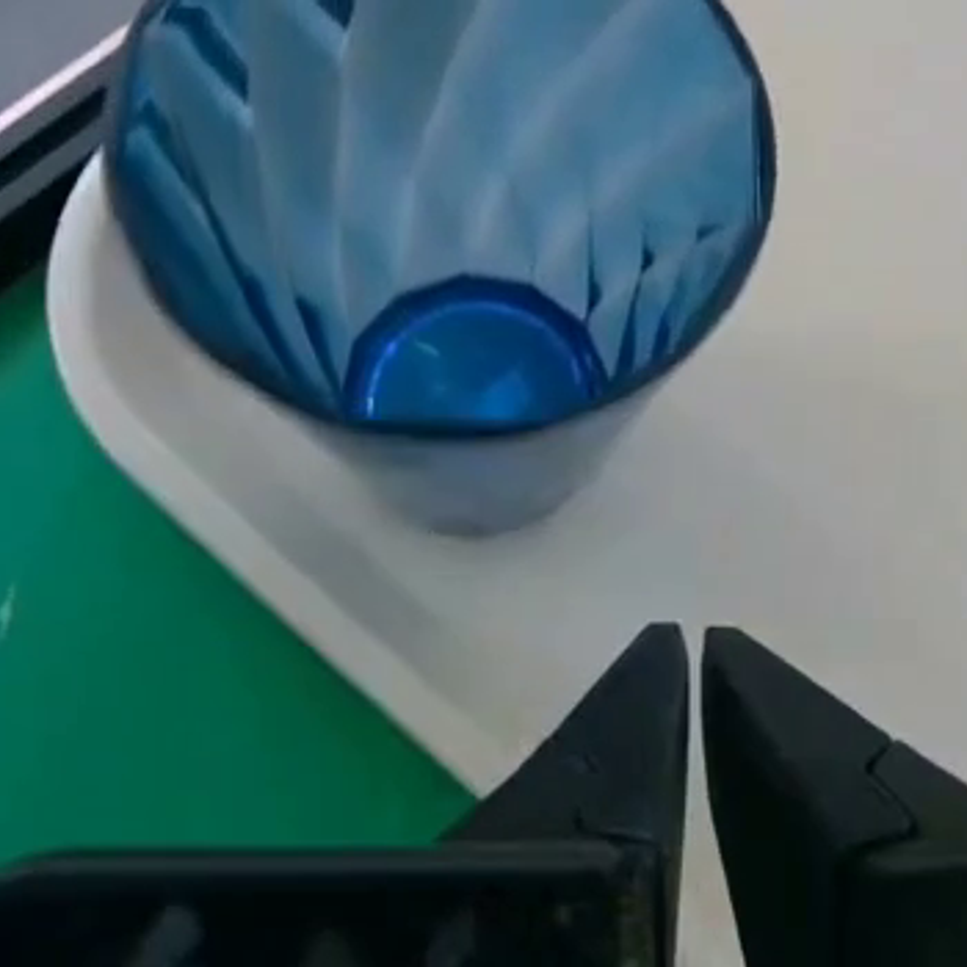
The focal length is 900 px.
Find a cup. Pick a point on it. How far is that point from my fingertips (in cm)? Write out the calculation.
Where the fingertips would meet: at (698, 662), depth ≈ 11.0 cm
Cup: at (446, 183), depth ≈ 19.2 cm
Forward = object depth - fingertip depth = 19.2 - 11.0 = 8.2 cm
Right of the fingertips ≈ -4.7 cm
Down from the fingertips ≈ -8.9 cm
Straight-line distance = sqrt(forward^2 + right^2 + down^2) = sqrt(8.2^2 + (-4.7)^2 + (-8.9)^2) = 13.0 cm
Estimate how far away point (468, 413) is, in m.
0.225
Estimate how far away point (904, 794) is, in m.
0.064
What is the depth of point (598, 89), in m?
0.155
